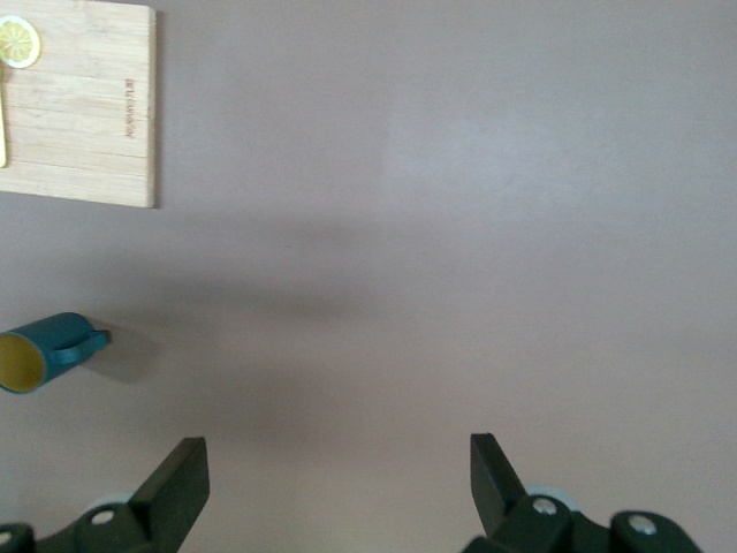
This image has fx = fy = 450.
Input: Range to the spot at x=570, y=186? Use centimetres. Format: JSON
Output: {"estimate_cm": 52.8}
Input: Estimate the camera's range to the spot at x=272, y=108. Use centimetres. Format: JSON
Output: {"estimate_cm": 54.5}
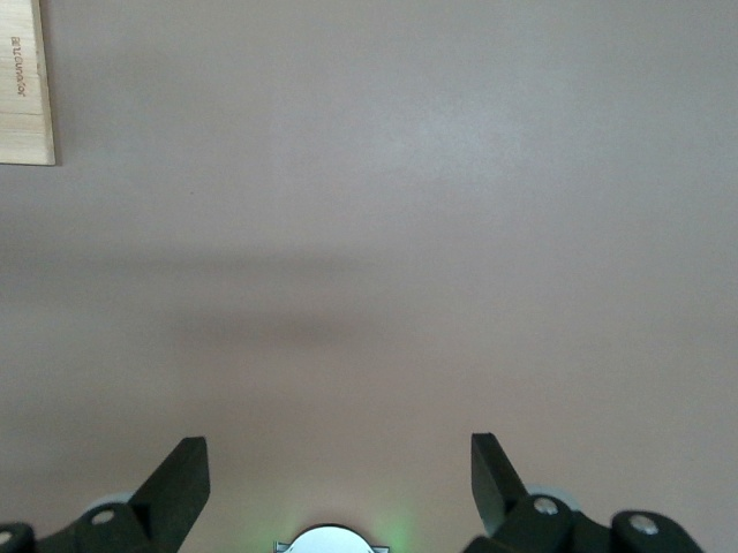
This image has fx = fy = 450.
Input: Range to the spot at x=285, y=159? Use centimetres. Format: JSON
Output: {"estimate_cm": 59.8}
Input: Estimate the camera's range to the spot at x=263, y=239. Use centimetres. Format: JSON
Output: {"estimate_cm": 61.9}
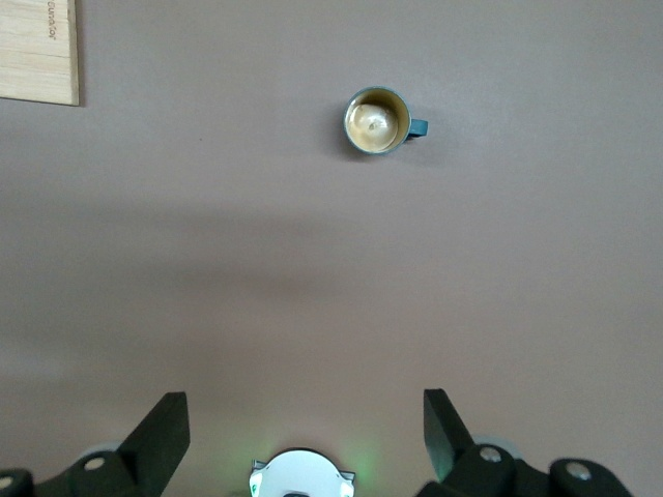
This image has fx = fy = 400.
Input: Range to the spot at x=482, y=19? Use centimetres. Format: JSON
Output: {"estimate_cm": 54.1}
Input: Estimate the camera's range to the spot at x=210, y=32. Use centimetres. Format: JSON
Output: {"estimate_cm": 56.2}
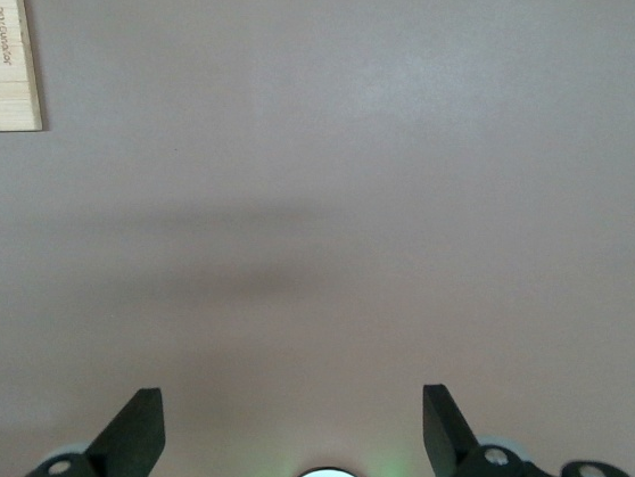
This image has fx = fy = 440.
Input: Range to the spot at x=339, y=198? Use centimetres. Format: JSON
Output: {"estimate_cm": 61.8}
Input: Estimate the camera's range to the spot at x=62, y=340. Use centimetres. Format: JSON
Output: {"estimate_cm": 68.3}
